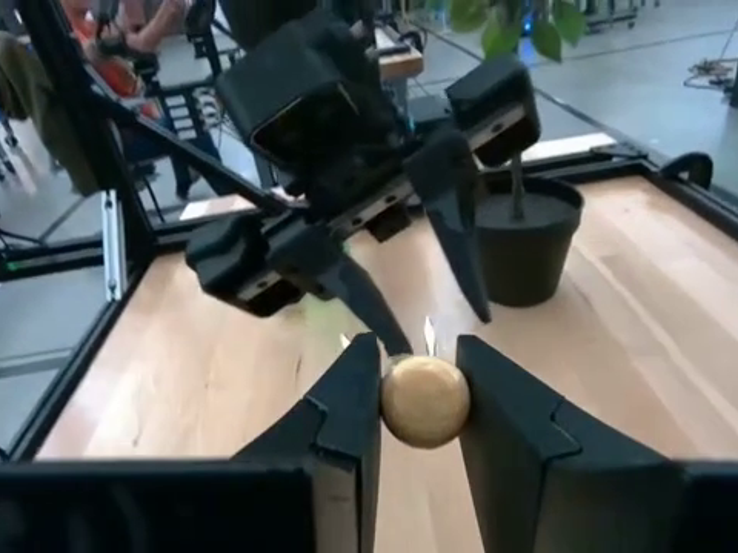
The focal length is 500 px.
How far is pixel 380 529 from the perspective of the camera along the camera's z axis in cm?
31.7

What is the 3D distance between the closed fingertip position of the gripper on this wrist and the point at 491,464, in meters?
0.03

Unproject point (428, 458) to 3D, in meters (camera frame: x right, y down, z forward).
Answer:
(0.043, 0.131, 0.358)

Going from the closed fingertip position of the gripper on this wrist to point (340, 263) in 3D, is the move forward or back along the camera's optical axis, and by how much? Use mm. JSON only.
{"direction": "forward", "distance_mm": 113}

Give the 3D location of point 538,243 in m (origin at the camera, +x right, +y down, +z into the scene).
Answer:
(0.147, -0.029, 0.430)

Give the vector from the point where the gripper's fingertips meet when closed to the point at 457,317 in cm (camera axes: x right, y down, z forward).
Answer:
(7.5, 2.2, 38.1)

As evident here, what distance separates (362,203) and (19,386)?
205.7 centimetres

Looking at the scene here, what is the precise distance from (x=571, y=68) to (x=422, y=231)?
452.0 centimetres

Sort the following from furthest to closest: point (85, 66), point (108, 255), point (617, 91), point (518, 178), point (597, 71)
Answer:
point (597, 71)
point (617, 91)
point (108, 255)
point (85, 66)
point (518, 178)

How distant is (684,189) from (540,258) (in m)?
0.30

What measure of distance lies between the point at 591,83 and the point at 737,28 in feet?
4.57

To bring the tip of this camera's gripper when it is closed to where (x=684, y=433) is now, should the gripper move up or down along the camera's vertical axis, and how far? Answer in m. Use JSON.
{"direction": "down", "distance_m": 0.091}

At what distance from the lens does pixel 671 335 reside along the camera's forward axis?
16.55 inches

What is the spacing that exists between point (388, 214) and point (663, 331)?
322 millimetres

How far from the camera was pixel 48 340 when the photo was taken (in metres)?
2.02

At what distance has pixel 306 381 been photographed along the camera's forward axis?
1.461 ft

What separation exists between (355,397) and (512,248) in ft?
1.26

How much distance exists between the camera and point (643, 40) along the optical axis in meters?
4.52

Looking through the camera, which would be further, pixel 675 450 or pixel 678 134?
pixel 678 134

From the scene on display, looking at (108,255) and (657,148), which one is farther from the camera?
(657,148)

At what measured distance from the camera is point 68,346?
1.96m

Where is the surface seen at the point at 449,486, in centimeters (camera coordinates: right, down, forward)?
(5.5, 14.2, 33.6)

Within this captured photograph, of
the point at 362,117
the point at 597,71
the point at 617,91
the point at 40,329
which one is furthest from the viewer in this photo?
the point at 597,71

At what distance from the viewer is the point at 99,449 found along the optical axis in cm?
41.6

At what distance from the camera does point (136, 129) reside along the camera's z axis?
619 millimetres

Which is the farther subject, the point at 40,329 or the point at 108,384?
the point at 40,329

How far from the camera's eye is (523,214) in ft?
1.52
